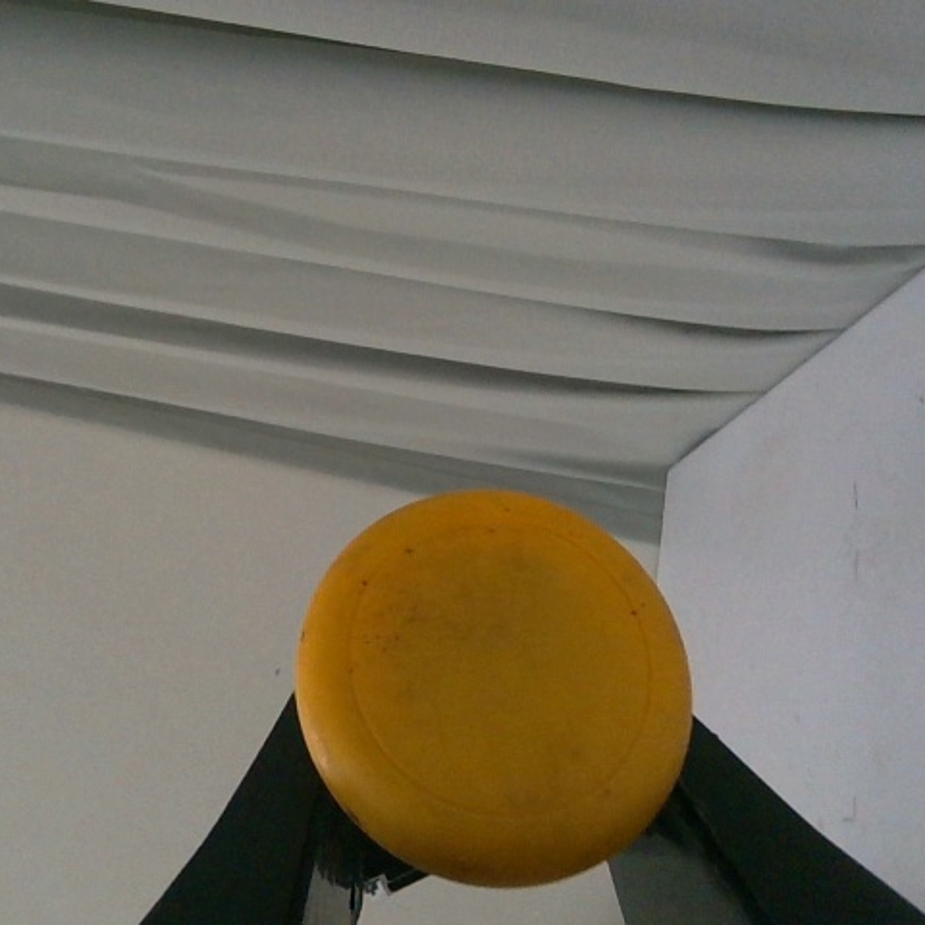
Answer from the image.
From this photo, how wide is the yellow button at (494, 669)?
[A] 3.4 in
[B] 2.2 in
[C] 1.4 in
C
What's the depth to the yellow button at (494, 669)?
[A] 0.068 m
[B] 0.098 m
A
